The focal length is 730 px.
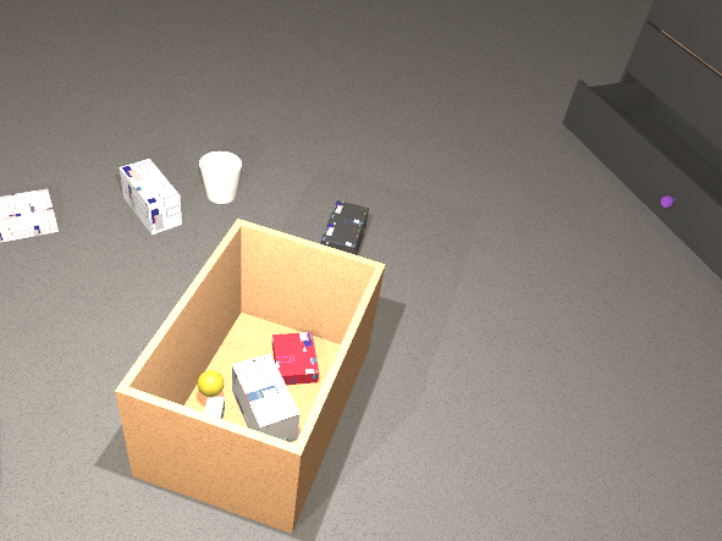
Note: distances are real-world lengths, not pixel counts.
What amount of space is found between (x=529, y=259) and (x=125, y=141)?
95.5 centimetres

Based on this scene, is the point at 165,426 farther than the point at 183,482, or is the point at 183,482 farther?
the point at 183,482

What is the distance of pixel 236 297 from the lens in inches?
51.85

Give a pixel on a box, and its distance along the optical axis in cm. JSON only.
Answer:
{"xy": [346, 227], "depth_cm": 147.8}

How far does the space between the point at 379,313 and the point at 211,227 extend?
0.402 meters

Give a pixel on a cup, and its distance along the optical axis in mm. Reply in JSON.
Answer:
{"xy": [220, 185], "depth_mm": 1543}

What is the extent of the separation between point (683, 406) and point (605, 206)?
57.1cm

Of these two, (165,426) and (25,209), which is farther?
(25,209)

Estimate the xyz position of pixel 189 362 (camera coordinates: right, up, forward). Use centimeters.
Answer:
(-27.3, -14.7, 118.0)

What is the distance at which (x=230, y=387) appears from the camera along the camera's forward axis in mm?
1252

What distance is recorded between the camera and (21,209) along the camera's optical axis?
4.759ft

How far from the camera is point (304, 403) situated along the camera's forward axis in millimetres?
1247

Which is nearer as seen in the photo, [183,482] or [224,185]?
[183,482]

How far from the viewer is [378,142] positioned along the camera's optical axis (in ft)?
5.984

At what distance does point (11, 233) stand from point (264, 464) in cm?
78.2

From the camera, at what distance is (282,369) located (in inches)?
49.48

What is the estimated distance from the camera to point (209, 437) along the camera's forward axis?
0.972m

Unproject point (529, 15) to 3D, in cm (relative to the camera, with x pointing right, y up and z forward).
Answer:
(56.2, 85.0, 245.0)

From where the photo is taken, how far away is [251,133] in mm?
1785
